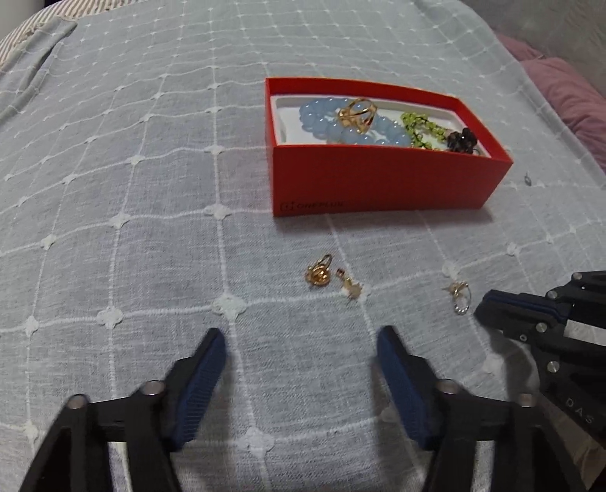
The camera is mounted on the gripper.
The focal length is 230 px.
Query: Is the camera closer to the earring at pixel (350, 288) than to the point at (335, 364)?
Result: no
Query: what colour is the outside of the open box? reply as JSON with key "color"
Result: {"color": "red"}
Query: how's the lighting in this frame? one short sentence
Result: The lighting is soft and a bit dim, but the scene is easy to make out.
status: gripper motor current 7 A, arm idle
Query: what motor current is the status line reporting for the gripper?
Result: 7 A
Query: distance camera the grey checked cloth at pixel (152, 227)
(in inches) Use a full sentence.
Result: In this image, the depth of the grey checked cloth at pixel (152, 227) is roughly 6.2 inches.
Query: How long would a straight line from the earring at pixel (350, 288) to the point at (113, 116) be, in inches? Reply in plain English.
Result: Straight-line distance, the earring at pixel (350, 288) to the point at (113, 116): 12.5 inches.
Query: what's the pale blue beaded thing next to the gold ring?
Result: looks like a beaded bracelet
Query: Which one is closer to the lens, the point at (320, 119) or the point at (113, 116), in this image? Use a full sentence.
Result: Between the point at (320, 119) and the point at (113, 116), the lens is nearest to the point at (320, 119).
